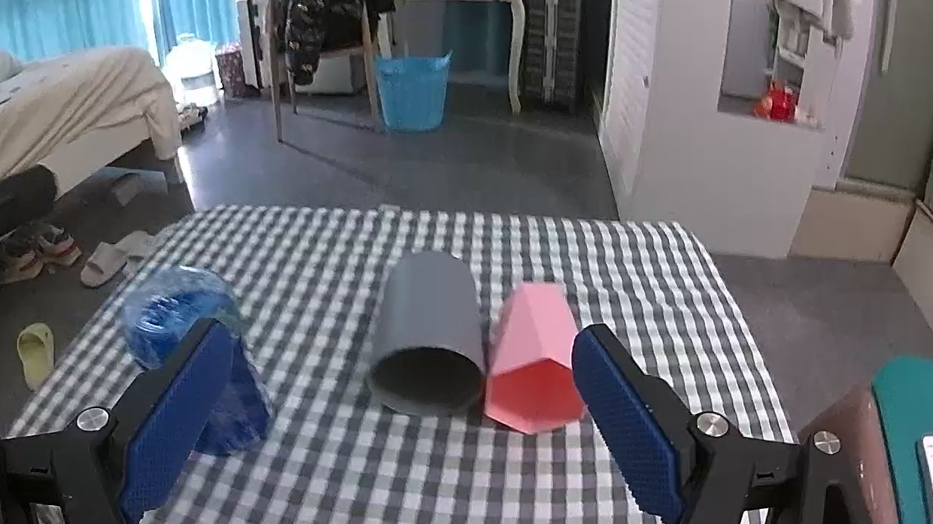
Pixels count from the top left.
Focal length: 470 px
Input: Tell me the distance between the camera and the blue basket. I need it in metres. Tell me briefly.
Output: 2.00 metres from the camera.
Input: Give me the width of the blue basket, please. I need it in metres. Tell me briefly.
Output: Probably around 0.30 metres.
